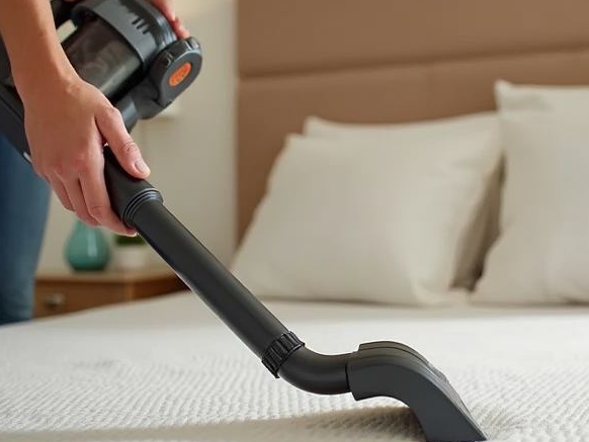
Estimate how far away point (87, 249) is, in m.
2.576
